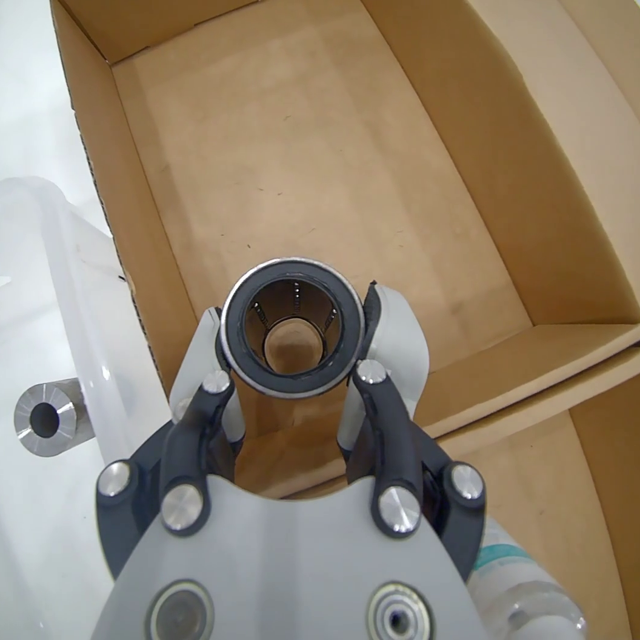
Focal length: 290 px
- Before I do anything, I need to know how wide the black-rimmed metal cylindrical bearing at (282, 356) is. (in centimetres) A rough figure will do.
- 5 centimetres
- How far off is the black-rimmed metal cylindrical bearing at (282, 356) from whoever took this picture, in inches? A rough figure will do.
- 7 inches
